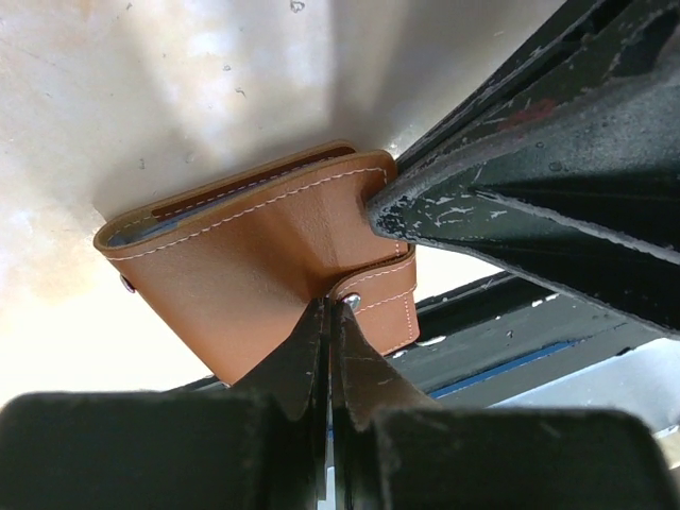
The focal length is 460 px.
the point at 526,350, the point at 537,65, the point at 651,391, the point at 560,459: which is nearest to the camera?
the point at 560,459

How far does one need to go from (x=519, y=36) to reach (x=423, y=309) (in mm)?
126

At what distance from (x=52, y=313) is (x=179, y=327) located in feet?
0.133

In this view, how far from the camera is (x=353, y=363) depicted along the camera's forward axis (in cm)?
9.2

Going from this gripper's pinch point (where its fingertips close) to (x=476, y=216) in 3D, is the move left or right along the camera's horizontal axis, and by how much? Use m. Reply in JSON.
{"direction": "right", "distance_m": 0.036}

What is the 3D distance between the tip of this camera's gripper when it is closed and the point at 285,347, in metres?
0.049

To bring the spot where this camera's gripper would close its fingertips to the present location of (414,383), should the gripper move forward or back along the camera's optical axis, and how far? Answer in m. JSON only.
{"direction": "forward", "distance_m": 0.118}

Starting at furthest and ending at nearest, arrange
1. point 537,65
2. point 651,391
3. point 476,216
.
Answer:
point 651,391 → point 476,216 → point 537,65

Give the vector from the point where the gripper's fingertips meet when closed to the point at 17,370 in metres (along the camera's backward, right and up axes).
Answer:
(-0.004, -0.107, -0.020)

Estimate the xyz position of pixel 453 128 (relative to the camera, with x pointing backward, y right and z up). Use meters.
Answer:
(-0.104, 0.025, 0.029)

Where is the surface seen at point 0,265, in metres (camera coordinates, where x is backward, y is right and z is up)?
(-0.121, -0.092, -0.003)

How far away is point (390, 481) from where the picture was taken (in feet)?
0.102

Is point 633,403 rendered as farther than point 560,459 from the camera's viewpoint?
Yes

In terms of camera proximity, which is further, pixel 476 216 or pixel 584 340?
pixel 584 340

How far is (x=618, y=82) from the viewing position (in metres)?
0.062

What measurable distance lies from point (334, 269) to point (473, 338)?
0.135m

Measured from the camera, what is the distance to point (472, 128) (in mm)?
93

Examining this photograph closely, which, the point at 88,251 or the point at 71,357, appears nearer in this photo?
the point at 88,251

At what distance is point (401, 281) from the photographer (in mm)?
154

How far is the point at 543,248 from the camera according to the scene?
0.110 meters

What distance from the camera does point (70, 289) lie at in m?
0.134

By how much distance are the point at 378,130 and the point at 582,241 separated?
0.059m

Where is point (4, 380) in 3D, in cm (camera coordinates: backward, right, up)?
(-15.5, -11.7, -4.4)

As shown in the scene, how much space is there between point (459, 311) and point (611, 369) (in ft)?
0.676

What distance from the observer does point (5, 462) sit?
0.030 metres

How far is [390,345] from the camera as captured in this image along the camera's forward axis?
0.603 ft

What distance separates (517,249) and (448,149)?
3.3cm
